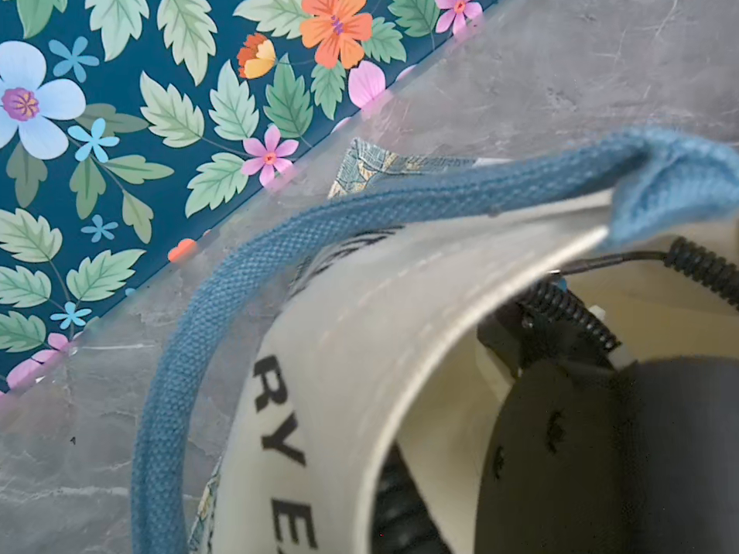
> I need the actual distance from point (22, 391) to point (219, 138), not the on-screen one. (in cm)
~31.3 centimetres
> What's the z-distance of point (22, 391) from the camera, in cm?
~54.6 centimetres
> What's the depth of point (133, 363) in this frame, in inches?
~19.6 inches
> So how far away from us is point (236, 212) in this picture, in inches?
~21.5 inches
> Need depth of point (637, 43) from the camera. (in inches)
~17.2 inches
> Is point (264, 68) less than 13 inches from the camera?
No
